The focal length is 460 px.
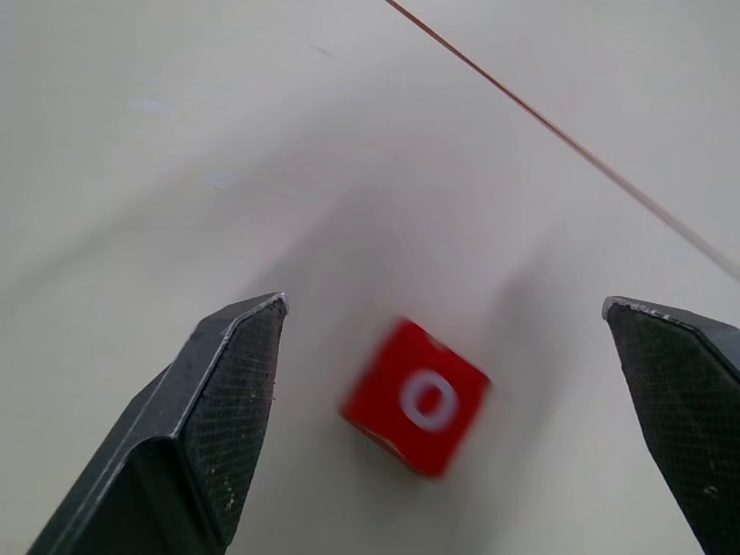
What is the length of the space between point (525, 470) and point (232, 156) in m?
0.125

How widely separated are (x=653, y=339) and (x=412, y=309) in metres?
0.064

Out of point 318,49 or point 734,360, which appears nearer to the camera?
point 734,360

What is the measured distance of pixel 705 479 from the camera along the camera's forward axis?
2.67 inches

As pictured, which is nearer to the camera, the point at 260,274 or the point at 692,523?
the point at 692,523

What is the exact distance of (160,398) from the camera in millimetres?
62

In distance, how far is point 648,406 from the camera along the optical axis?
0.273 ft

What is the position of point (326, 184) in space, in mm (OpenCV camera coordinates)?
(-12, -30, 147)

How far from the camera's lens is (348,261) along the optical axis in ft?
0.447

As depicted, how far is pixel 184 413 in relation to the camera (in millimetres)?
59

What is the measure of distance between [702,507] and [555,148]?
0.139 meters

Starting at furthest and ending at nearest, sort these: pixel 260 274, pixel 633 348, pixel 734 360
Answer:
1. pixel 260 274
2. pixel 633 348
3. pixel 734 360

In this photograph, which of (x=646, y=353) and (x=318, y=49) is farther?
(x=318, y=49)

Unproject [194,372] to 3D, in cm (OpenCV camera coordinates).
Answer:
(-2.4, 1.4, 6.5)

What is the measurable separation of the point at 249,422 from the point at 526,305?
3.78 inches

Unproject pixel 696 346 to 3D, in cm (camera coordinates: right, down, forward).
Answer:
(5.2, 1.1, 7.1)

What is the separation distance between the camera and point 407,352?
11.7 cm

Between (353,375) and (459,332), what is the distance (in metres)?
0.034

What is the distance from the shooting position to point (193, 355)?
0.225 ft

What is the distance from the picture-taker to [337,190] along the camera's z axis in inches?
5.77

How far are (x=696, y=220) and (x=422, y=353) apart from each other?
13.4 centimetres

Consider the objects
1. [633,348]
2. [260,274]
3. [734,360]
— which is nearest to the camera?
[734,360]

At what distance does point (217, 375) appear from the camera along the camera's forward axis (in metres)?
0.066
